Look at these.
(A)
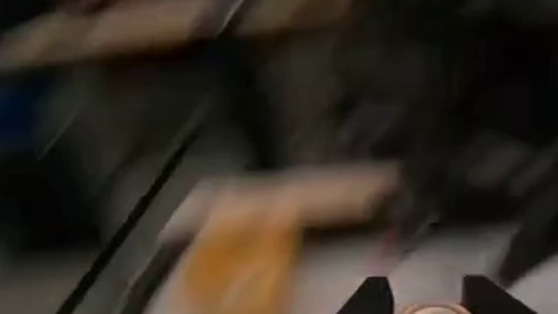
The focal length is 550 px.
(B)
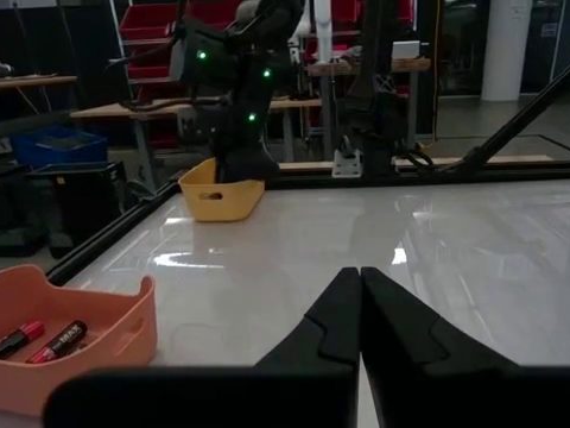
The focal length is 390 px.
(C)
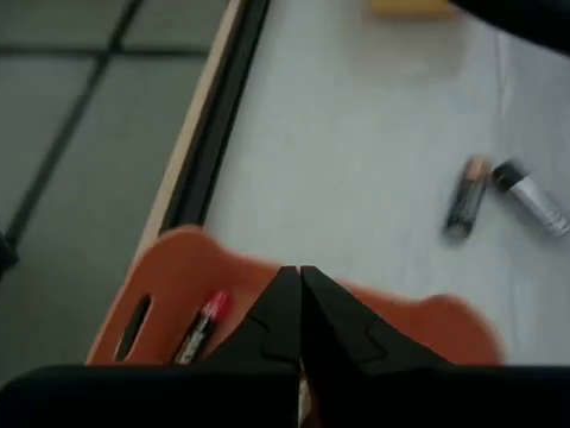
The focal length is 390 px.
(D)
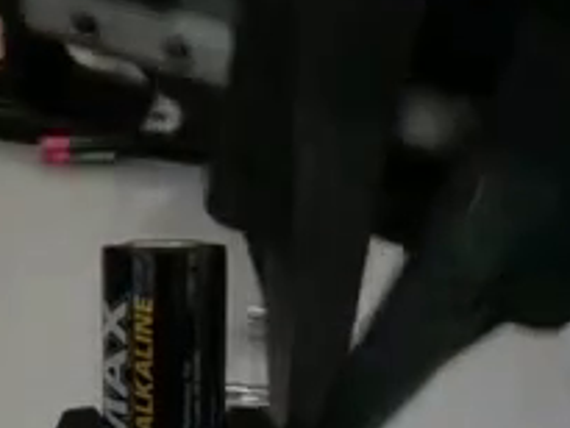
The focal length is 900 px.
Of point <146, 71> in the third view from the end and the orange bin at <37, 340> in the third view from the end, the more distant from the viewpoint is point <146, 71> in the third view from the end.
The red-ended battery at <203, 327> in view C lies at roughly 0.20 metres from the camera.
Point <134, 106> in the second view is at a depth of 3.10 metres.
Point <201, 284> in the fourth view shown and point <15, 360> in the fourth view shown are 0.30 metres apart.
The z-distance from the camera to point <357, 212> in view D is 0.15 metres.
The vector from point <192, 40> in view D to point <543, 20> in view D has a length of 0.06 metres.
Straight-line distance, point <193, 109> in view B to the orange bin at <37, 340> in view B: 0.30 metres.
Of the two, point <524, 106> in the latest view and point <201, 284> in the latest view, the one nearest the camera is point <201, 284> in the latest view.
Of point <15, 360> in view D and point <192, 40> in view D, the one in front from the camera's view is point <192, 40> in view D.
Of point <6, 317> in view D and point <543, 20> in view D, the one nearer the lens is point <543, 20> in view D.
